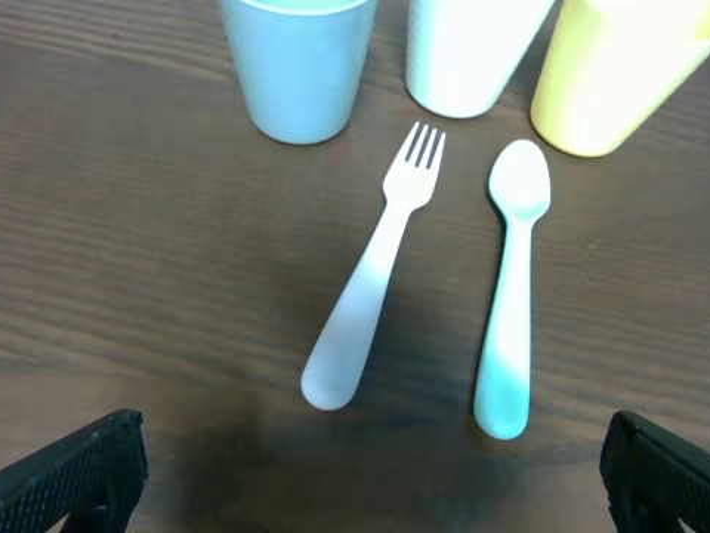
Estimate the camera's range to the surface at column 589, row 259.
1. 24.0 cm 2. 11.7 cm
1
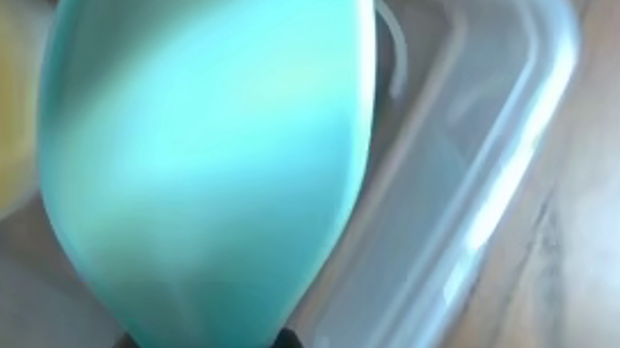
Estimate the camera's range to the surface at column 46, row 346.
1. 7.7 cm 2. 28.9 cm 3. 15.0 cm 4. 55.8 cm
2
